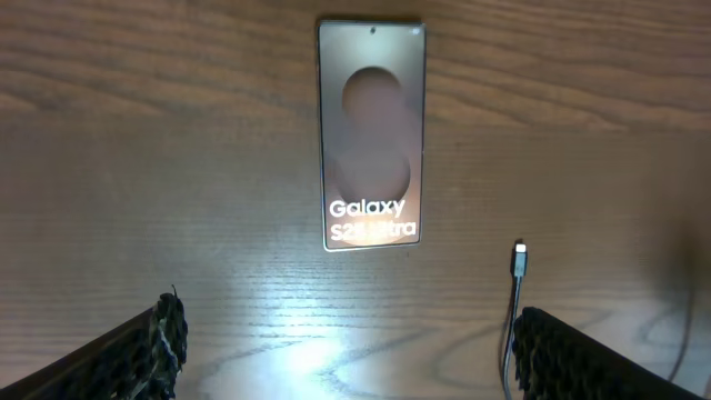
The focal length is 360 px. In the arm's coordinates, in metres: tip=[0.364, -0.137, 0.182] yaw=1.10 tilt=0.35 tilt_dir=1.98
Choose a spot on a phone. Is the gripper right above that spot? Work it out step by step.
Phone: at (371, 51)
Where the gripper would land: (301, 199)
Offset right in the image ≈ 0.049 m
Offset up in the image ≈ 0.106 m
Image right, in the arm's axes = (cos(yaw), sin(yaw)) = (cos(1.10), sin(1.10)) = (0.454, 0.891)
Image up, in the arm's axes = (-sin(yaw), cos(yaw)) = (-0.891, 0.454)
Move = offset right × image right + offset up × image up = 0.049 × (0.454, 0.891) + 0.106 × (-0.891, 0.454) = (-0.072, 0.092) m
New position = tip + move = (0.364, -0.137) + (-0.072, 0.092) = (0.292, -0.045) m
Length of the move = √((-0.072)² + 0.092²) = 0.117 m
Lined up (within 0.02 m)? 0.117 ≥ 0.02, so no
